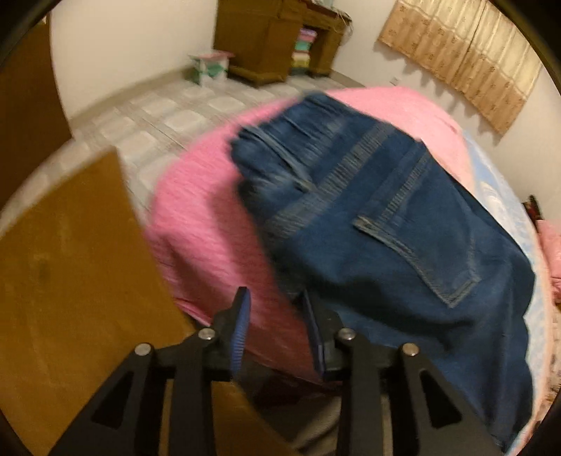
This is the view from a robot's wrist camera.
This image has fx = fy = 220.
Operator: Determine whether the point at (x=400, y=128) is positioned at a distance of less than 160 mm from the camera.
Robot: no
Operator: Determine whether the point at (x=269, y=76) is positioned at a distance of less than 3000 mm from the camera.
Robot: yes
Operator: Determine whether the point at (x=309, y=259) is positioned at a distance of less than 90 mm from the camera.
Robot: no
